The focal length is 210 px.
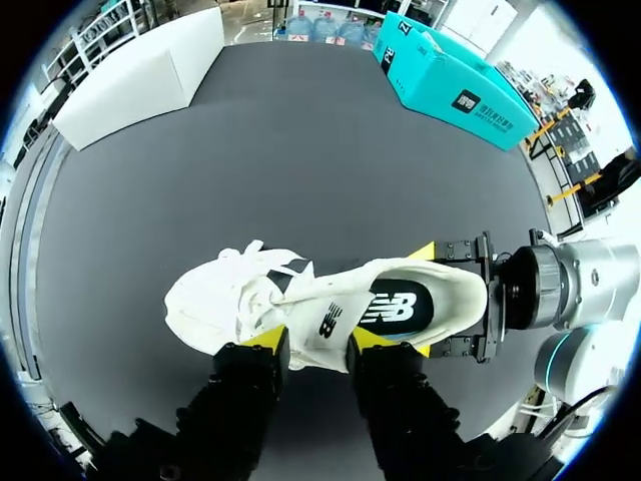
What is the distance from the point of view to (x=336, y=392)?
0.205 metres

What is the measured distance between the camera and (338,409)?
0.199 m

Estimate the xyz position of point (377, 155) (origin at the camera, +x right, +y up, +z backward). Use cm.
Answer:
(8.7, 13.4, -28.8)

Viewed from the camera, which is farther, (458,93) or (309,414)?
(458,93)

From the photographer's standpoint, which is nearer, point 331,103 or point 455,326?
point 455,326

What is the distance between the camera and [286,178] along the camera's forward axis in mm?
257

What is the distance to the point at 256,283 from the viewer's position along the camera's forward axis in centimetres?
17.5

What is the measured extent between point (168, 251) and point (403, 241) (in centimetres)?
29.8

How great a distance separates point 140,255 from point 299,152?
0.846ft

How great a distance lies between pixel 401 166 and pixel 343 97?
0.170 metres

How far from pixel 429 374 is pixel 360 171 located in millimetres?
299

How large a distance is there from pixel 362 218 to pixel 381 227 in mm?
27

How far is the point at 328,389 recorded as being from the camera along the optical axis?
0.205 meters

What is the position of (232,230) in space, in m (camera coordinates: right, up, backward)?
(-0.100, 0.017, -0.232)

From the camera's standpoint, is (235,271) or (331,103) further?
(331,103)

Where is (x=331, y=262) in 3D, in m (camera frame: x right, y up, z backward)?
(0.014, -0.019, -0.240)

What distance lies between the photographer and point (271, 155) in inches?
10.32

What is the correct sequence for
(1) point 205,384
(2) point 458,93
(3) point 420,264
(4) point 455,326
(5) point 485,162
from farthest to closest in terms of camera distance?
1. (5) point 485,162
2. (2) point 458,93
3. (1) point 205,384
4. (3) point 420,264
5. (4) point 455,326

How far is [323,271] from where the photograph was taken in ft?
0.775

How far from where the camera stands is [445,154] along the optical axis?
1.044 ft

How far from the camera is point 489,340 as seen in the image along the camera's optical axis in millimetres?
136

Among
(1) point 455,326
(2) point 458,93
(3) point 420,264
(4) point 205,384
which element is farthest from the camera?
(2) point 458,93

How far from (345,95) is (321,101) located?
54 millimetres
